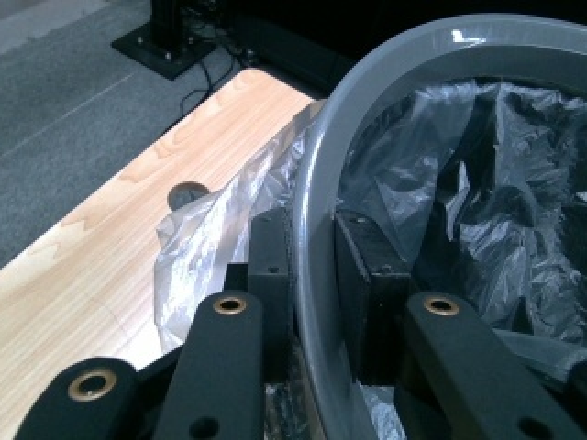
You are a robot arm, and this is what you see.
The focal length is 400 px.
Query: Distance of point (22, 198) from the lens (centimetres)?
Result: 109.9
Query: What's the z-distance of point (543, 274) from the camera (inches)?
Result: 8.7
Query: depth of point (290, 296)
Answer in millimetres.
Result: 83
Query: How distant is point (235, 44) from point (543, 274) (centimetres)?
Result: 162.4
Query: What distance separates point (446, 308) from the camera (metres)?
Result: 0.073
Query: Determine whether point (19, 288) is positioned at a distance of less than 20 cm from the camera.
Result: Nope.
